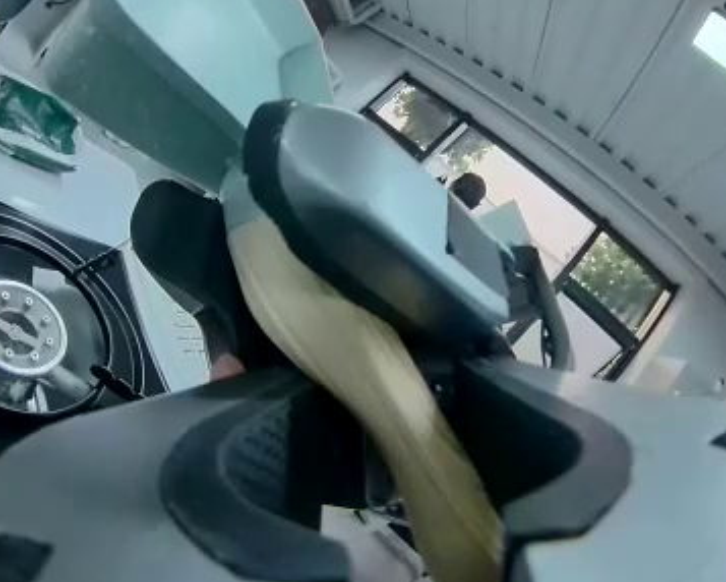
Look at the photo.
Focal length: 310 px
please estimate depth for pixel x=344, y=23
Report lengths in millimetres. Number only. 2832
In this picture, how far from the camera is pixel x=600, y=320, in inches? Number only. 101.1
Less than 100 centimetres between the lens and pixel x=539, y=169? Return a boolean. False
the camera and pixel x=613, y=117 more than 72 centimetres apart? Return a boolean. True
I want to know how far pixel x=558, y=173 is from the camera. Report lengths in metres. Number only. 2.470
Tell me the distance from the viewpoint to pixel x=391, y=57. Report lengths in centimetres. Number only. 279.2
